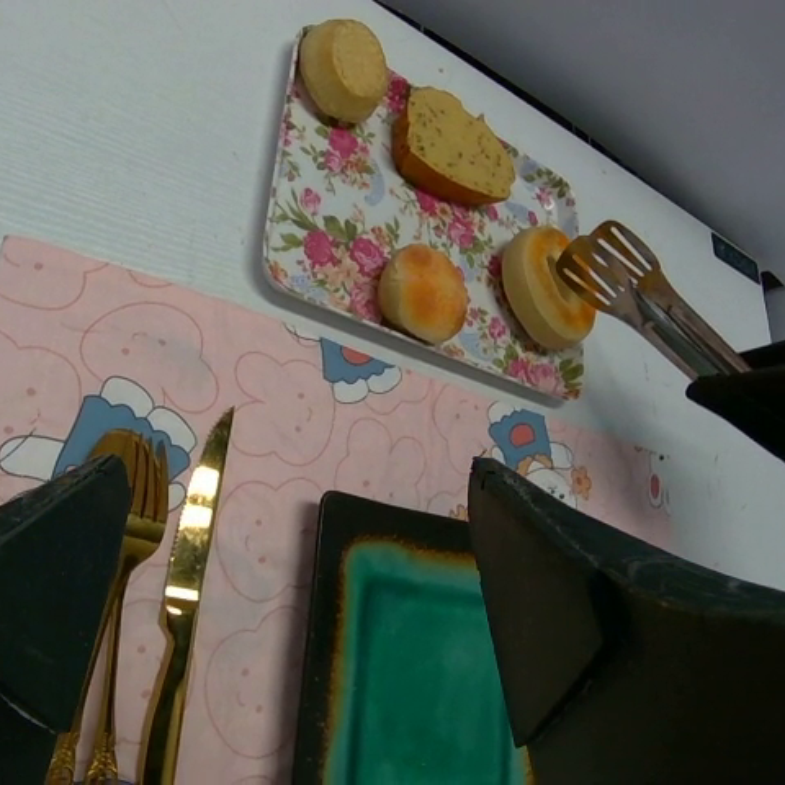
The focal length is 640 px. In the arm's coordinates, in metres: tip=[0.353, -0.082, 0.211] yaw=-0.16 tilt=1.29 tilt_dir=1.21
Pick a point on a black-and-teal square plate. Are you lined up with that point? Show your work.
Black-and-teal square plate: pixel (401, 686)
Where the gripper would land if lowered vertically: (79, 548)
Offset right in the picture ≈ 0.187 m
Offset up in the picture ≈ -0.068 m
Picture right, in the arm's axes = (cos(yaw), sin(yaw)) = (cos(-0.16), sin(-0.16)) = (0.987, -0.159)
Picture up, in the arm's axes = (-sin(yaw), cos(yaw)) = (0.159, 0.987)
Move = offset right × picture right + offset up × picture up = 0.187 × (0.987, -0.159) + (-0.068) × (0.159, 0.987) = (0.174, -0.097) m
Goal = tip + move = (0.353, -0.082) + (0.174, -0.097) = (0.527, -0.179) m
Distance to move = √(0.174² + (-0.097)²) = 0.199 m
Lined up (within 0.02 m)? 0.199 ≥ 0.02, so no
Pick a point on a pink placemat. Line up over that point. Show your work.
Pink placemat: pixel (92, 347)
Where the gripper would land if lowered vertically: (79, 548)
Offset right in the picture ≈ -0.007 m (measured in the arm's xy plane; from this camera angle, the point appears right of the landing spot)
Offset up in the picture ≈ 0.100 m
Picture right, in the arm's axes = (cos(yaw), sin(yaw)) = (cos(-0.16), sin(-0.16)) = (0.987, -0.159)
Picture up, in the arm's axes = (-sin(yaw), cos(yaw)) = (0.159, 0.987)
Move = offset right × picture right + offset up × picture up = -0.007 × (0.987, -0.159) + 0.100 × (0.159, 0.987) = (0.009, 0.100) m
Goal = tip + move = (0.353, -0.082) + (0.009, 0.100) = (0.362, 0.018) m
Distance to move = √(0.009² + 0.100²) = 0.100 m
Already lined up (within 0.02 m)? 0.100 ≥ 0.02, so no
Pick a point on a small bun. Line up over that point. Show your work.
Small bun: pixel (422, 295)
Where the gripper would land if lowered vertically: (79, 548)
Offset right in the picture ≈ 0.184 m
Offset up in the picture ≈ 0.167 m
Picture right, in the arm's axes = (cos(yaw), sin(yaw)) = (cos(-0.16), sin(-0.16)) = (0.987, -0.159)
Picture up, in the arm's axes = (-sin(yaw), cos(yaw)) = (0.159, 0.987)
Move = offset right × picture right + offset up × picture up = 0.184 × (0.987, -0.159) + 0.167 × (0.159, 0.987) = (0.208, 0.136) m
Goal = tip + move = (0.353, -0.082) + (0.208, 0.136) = (0.561, 0.054) m
Distance to move = √(0.208² + 0.136²) = 0.249 m
Already lined up (within 0.02 m)? 0.249 ≥ 0.02, so no
